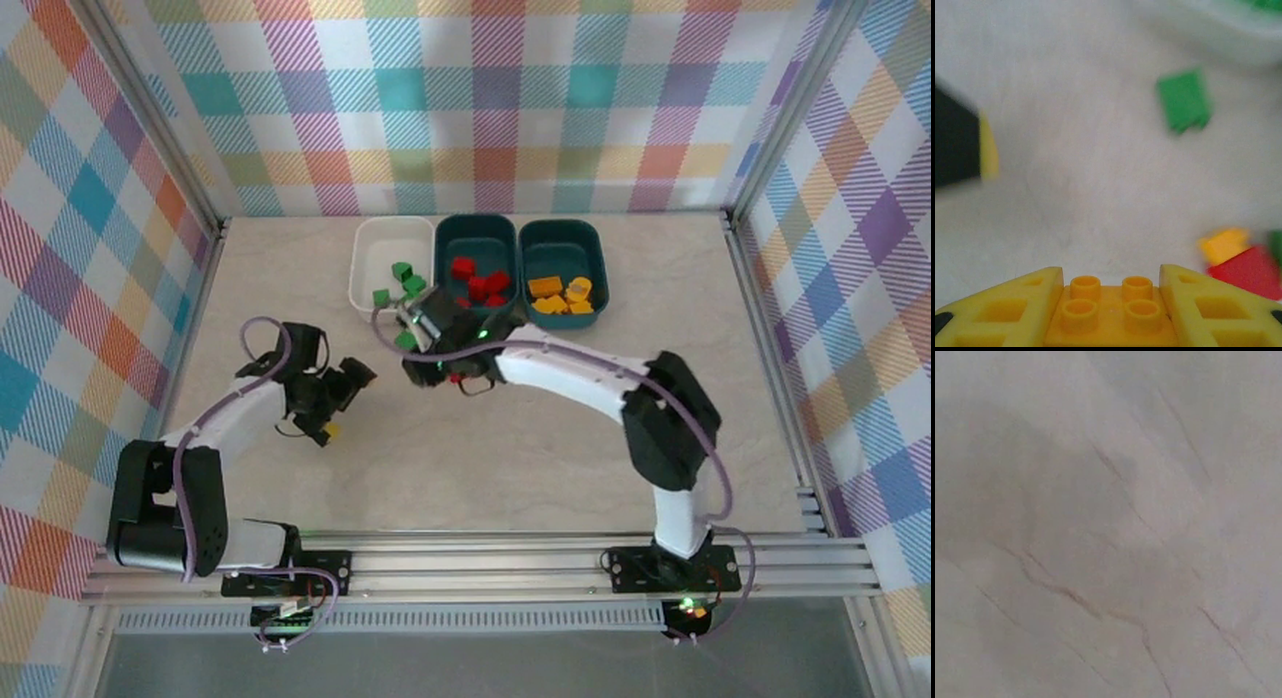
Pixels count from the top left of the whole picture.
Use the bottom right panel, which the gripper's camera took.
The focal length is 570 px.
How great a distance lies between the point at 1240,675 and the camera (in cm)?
15.8

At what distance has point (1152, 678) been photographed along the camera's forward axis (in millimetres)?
142

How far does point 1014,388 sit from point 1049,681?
0.211 feet

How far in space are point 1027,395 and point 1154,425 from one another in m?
0.028

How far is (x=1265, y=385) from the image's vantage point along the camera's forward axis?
126mm

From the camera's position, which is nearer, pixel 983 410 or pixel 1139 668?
pixel 983 410

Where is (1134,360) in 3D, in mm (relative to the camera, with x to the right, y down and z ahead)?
(5, -30, 109)

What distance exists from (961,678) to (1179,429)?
0.068 metres

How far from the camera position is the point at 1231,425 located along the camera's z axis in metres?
0.126

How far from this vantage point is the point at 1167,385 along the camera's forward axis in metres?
0.115

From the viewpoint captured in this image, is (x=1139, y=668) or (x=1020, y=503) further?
(x=1139, y=668)

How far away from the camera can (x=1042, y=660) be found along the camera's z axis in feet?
0.403

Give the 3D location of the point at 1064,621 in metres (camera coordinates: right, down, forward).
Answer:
(-0.010, 0.021, 0.122)

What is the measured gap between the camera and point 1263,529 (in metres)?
0.142

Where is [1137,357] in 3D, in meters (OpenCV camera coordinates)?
(0.005, -0.031, 0.109)

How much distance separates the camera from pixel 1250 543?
0.464 ft

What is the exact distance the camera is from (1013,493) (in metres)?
0.106

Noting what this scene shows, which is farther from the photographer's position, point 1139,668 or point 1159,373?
point 1139,668

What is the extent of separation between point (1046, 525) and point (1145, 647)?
4.4cm
